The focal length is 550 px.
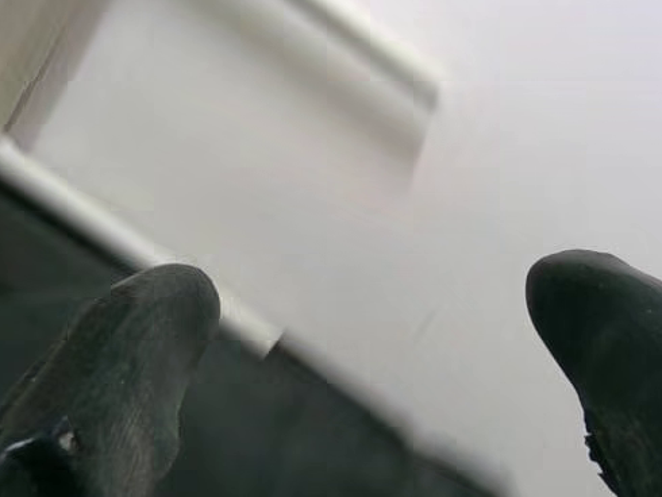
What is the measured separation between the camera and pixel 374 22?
0.584m

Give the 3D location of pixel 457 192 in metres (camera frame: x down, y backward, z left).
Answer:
(-0.064, -0.623, -0.144)

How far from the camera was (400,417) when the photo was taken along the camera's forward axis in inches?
25.75

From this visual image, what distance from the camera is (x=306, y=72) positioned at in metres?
0.602

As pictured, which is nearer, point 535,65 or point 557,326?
point 557,326

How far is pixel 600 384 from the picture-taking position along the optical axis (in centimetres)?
8.1

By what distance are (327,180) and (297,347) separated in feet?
0.655

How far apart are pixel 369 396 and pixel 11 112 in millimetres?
500

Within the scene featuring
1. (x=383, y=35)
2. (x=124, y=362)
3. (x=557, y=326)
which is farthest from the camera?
(x=383, y=35)

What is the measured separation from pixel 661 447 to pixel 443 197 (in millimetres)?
568

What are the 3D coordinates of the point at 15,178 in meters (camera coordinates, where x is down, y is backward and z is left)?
(-0.072, -0.560, 0.328)

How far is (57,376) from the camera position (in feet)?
0.205

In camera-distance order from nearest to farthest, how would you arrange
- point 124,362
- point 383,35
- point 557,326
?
1. point 124,362
2. point 557,326
3. point 383,35

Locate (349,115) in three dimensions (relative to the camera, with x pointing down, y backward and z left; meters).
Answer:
(-0.150, -0.610, -0.020)

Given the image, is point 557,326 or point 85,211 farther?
point 85,211

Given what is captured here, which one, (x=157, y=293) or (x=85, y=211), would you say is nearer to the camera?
(x=157, y=293)

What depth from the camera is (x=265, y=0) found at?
58.9 centimetres

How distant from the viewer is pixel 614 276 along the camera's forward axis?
0.084 metres

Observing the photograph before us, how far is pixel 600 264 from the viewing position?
8.8cm

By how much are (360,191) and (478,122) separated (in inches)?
6.03

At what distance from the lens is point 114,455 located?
0.209 ft

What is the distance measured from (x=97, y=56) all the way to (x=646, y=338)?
67.0 centimetres
